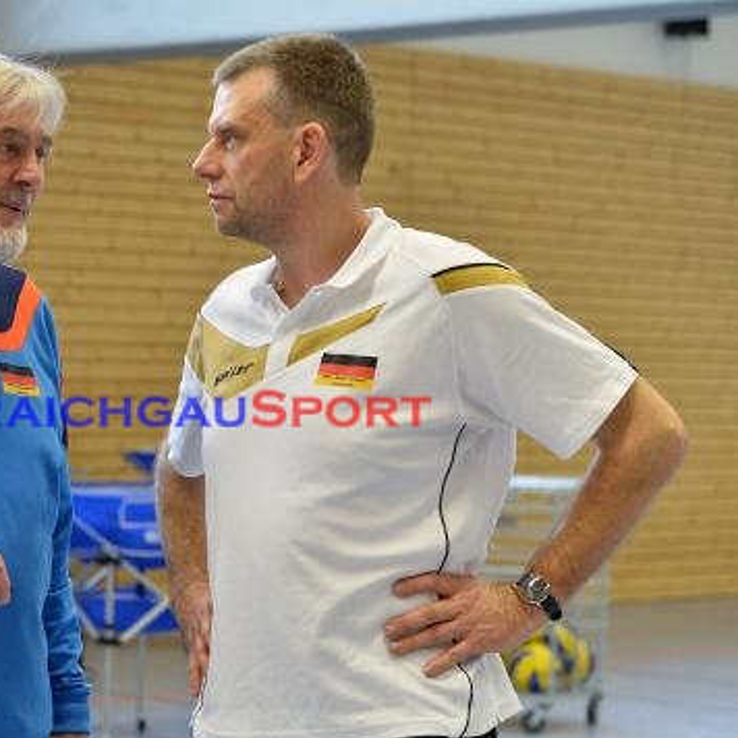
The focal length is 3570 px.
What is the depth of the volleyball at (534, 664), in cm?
1438.6
